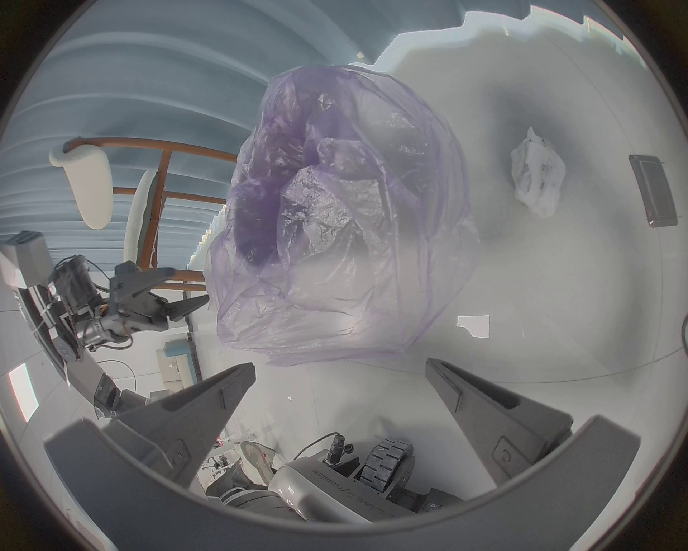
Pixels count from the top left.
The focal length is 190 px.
- What's the distance to point <462, 318> from the camera position?
- 24.3cm
- Seen from the camera, which is farther off, point <270, 414> or point <462, 128>?
- point <270, 414>
- If I'm looking through this camera, how far away is point <320, 432>?
- 46.8cm
- Checking: how far is point <502, 215> from point <217, 142>?
- 86.0cm
- What is the distance between the camera and point <502, 215>?
- 21.2cm
